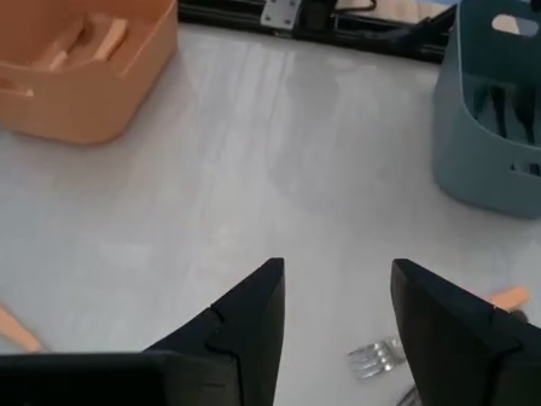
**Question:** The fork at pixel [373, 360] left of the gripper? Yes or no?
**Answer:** No.

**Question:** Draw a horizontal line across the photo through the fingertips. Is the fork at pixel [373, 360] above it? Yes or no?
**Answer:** No.

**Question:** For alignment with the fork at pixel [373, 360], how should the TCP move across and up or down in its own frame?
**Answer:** Right 5.6 centimetres, down 20.7 centimetres.

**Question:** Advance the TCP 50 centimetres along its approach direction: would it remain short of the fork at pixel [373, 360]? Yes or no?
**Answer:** No.

